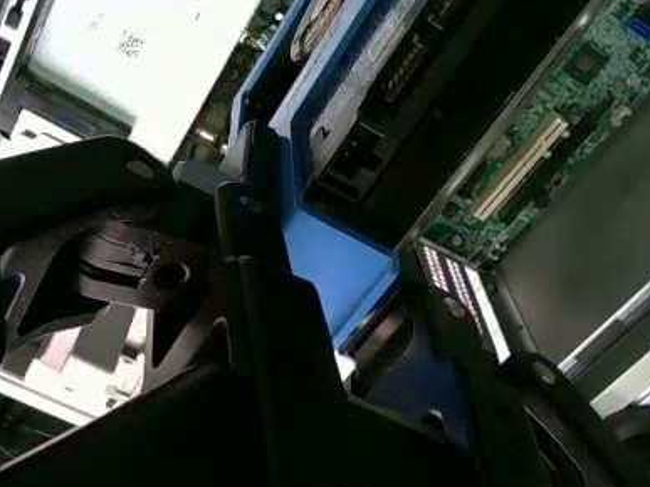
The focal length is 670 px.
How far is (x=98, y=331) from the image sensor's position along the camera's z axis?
1.363 feet

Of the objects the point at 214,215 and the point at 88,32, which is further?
the point at 88,32

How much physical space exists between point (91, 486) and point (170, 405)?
1.5 cm

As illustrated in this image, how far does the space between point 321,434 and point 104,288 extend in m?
0.047

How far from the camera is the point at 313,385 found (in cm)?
8.2

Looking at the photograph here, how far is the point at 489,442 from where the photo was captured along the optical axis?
0.300ft

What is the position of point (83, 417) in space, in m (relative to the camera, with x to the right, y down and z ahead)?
(-0.229, 0.165, 0.612)

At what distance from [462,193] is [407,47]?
35.7cm

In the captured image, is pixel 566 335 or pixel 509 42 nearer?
pixel 509 42

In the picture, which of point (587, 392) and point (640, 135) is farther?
point (640, 135)

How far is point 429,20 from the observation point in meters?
0.125

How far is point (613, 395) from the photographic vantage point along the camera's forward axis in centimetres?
61.1

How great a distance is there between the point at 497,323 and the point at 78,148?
15.43 inches

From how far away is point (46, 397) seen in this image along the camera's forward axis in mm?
597

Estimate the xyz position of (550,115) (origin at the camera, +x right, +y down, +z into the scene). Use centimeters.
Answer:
(14.7, -8.5, 45.0)

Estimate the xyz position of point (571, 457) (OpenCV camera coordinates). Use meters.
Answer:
(0.041, 0.036, 0.114)

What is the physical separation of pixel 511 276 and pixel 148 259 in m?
0.411

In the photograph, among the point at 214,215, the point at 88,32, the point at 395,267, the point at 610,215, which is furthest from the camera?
the point at 610,215

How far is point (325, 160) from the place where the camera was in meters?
0.138

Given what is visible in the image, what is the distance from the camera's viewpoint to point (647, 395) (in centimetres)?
61.2

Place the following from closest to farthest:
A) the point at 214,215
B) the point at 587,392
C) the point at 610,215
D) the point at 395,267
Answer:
the point at 214,215
the point at 395,267
the point at 587,392
the point at 610,215

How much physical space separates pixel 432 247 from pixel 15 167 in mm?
423

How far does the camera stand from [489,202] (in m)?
0.475
